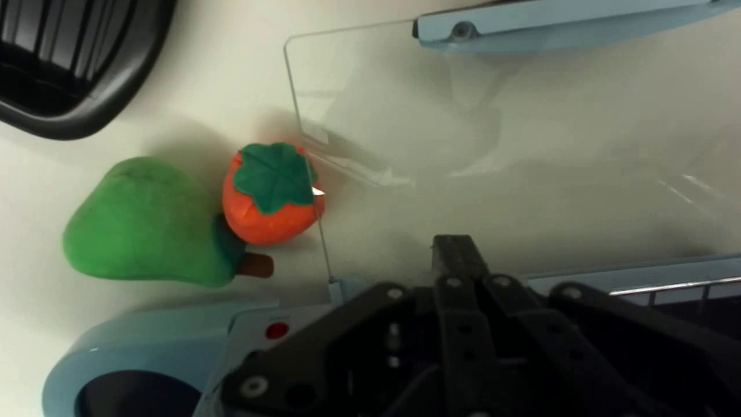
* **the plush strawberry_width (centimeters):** 4.7
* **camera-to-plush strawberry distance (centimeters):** 20.0
